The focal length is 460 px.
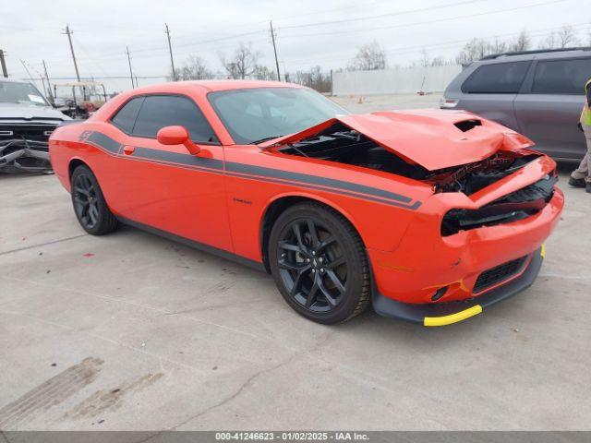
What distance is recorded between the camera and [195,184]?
10.7 feet

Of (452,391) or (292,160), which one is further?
(292,160)

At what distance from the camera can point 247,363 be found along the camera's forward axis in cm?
245

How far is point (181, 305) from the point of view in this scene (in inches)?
123

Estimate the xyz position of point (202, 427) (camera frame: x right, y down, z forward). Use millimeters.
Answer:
(-406, 902, 2006)

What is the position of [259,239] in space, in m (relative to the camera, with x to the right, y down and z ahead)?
(-0.23, 0.12, 2.97)

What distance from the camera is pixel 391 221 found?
7.44 ft

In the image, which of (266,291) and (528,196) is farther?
(266,291)

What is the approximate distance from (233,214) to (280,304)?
2.23 ft

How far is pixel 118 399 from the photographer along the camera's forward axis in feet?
7.25

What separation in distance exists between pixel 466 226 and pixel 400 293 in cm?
48

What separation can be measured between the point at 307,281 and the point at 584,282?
1951mm

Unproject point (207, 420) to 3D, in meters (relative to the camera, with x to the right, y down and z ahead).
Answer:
(-0.39, 0.89, 2.05)

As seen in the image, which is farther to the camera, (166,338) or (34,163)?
(34,163)

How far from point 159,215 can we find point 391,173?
208 centimetres

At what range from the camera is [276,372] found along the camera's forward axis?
2.36 m

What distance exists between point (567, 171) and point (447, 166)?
214 inches

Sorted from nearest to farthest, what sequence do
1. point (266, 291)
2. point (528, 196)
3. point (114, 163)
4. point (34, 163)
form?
1. point (528, 196)
2. point (266, 291)
3. point (114, 163)
4. point (34, 163)

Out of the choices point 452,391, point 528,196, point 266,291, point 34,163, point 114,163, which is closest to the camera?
point 452,391

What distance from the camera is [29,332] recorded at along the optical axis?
2855 mm

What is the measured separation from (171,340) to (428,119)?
2.07 metres

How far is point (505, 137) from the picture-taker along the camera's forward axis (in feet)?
9.46

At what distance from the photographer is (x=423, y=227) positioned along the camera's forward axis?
2178 millimetres
